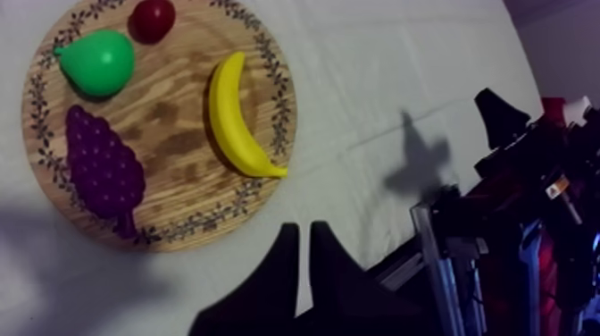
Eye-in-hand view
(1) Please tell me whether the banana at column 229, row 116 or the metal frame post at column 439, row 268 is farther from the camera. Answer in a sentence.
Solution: Looking at the banana at column 229, row 116 and the metal frame post at column 439, row 268, the one further back is the metal frame post.
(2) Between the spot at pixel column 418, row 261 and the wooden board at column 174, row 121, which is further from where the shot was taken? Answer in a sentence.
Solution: In terms of distance to the camera, between the wooden board at column 174, row 121 and the spot at pixel column 418, row 261 the larger belongs to the spot at pixel column 418, row 261.
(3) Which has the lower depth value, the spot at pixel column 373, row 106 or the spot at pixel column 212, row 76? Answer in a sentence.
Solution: The spot at pixel column 373, row 106 and the spot at pixel column 212, row 76 differ in depth, and the closer of them is the spot at pixel column 212, row 76.
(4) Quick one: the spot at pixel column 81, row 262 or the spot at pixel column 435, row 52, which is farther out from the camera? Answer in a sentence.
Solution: Checking the spot at pixel column 435, row 52 against the spot at pixel column 81, row 262, the farther from the camera turns out to be the spot at pixel column 435, row 52.
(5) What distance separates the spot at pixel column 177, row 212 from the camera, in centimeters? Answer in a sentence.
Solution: The spot at pixel column 177, row 212 has a depth from the camera of 35.4 cm.
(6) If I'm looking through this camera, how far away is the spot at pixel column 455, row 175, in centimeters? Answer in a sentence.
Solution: The image puts the spot at pixel column 455, row 175 at a depth of 57.6 cm.
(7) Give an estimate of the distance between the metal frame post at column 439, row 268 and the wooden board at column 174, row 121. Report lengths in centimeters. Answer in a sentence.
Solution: The Euclidean distance from the metal frame post at column 439, row 268 to the wooden board at column 174, row 121 measures 43.9 cm.
